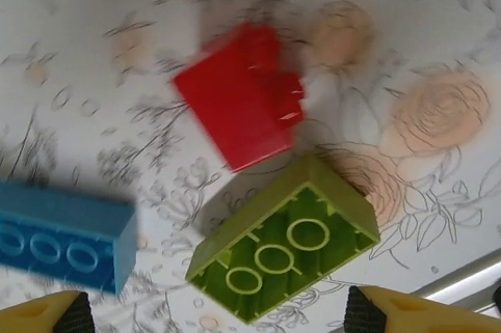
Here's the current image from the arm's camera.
The lime brick located at (x=284, y=241) is the target; the vertical direction the red brick located at (x=242, y=106) needs to travel in the image is down.
On the horizontal axis of the image, the gripper is positioned relative to the lime brick located at (x=284, y=241) on the left.
